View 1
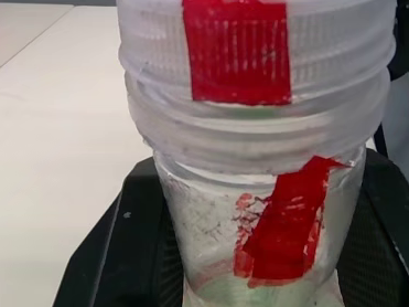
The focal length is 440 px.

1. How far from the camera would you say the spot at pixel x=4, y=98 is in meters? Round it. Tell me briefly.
Maybe 0.43 m.
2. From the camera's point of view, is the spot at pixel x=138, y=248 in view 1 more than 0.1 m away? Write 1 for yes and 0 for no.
0
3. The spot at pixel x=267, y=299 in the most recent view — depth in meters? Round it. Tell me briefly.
Roughly 0.07 m.
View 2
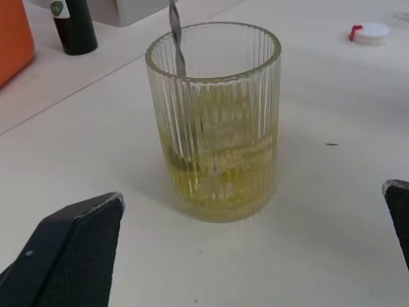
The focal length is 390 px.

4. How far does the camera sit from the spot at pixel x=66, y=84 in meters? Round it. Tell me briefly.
Estimated at 0.39 m.
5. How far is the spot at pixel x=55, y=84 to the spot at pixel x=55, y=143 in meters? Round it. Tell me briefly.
About 0.10 m apart.
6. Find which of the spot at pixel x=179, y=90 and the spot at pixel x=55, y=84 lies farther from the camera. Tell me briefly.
The spot at pixel x=55, y=84 is the farther one.
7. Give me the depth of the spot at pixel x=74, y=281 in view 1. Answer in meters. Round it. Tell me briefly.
Its depth is about 0.06 m.
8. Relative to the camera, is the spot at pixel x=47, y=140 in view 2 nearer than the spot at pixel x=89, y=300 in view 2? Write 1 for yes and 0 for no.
0
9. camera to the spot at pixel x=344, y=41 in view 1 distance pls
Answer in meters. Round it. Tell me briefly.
It's 0.05 m away.
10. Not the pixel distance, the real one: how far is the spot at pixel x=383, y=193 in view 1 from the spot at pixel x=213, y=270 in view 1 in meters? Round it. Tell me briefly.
My estimate is 0.03 m.
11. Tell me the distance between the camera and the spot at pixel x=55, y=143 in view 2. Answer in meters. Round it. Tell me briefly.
0.31 m.
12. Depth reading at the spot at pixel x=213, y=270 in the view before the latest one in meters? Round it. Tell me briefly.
It's about 0.07 m away.
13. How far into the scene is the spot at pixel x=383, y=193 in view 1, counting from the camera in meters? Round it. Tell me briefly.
Roughly 0.07 m from the viewpoint.
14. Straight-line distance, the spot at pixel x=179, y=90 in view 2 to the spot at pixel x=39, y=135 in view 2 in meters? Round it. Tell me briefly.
0.19 m
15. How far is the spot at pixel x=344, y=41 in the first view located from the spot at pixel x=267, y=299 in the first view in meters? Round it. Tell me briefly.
Around 0.04 m, point to point.
